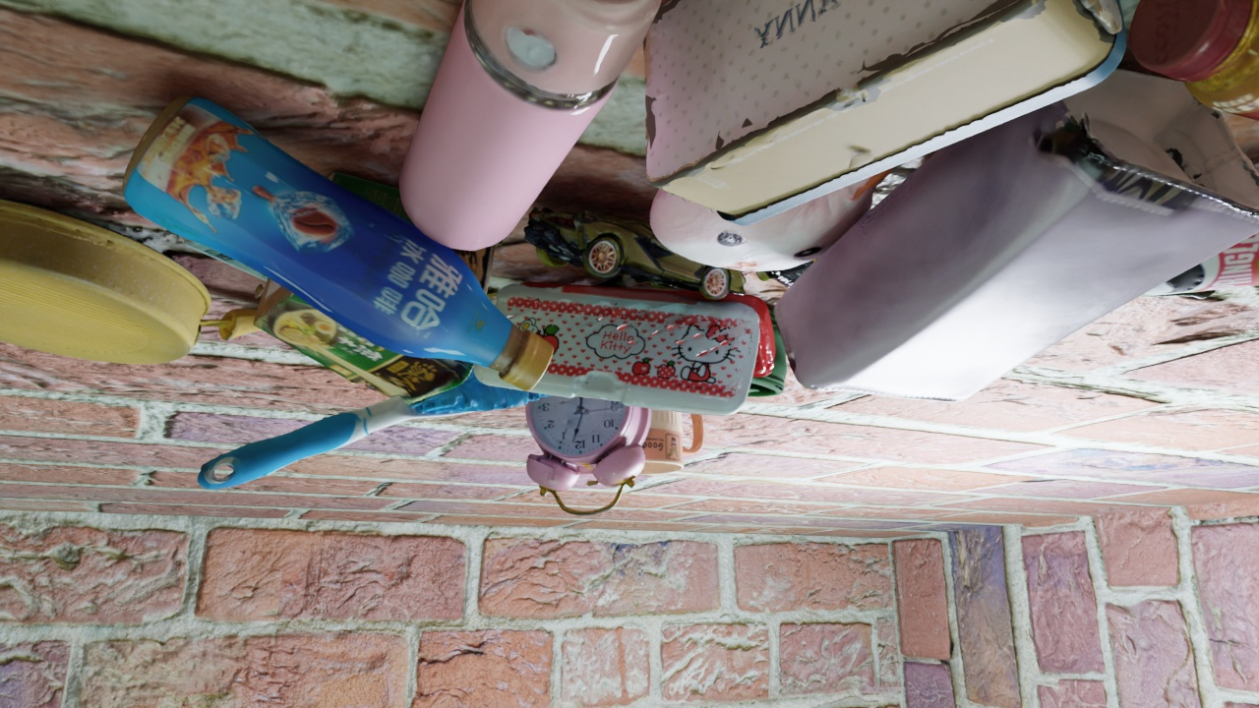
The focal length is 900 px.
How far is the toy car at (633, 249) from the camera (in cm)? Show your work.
Edge pixels: (524, 237), (742, 275)
Actual size across the view ~ 14.0 cm
Size in pixels = sqrt((742 - 524)**2 + (275 - 237)**2) = 221 px
Distance = focal length * actual size / size in pixels = 900 * 14.0 / 221 = 57.0 cm
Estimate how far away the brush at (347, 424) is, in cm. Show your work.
Edge pixels: (200, 483), (531, 392)
Actual size across the view ~ 27.2 cm
Size in pixels = sqrt((531 - 200)**2 + (483 - 392)**2) = 343 px
Distance = focal length * actual size / size in pixels = 900 * 27.2 / 343 = 71.4 cm
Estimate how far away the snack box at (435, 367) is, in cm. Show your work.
Edge pixels: (363, 355), (499, 292)
Actual size across the view ~ 12.1 cm
Size in pixels = sqrt((499 - 363)**2 + (355 - 292)**2) = 150 px
Distance = focal length * actual size / size in pixels = 900 * 12.1 / 150 = 72.6 cm
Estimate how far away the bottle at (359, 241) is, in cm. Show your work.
Edge pixels: (140, 141), (541, 379)
Actual size across the view ~ 23.9 cm
Size in pixels = sqrt((541 - 140)**2 + (379 - 141)**2) = 466 px
Distance = focal length * actual size / size in pixels = 900 * 23.9 / 466 = 46.2 cm
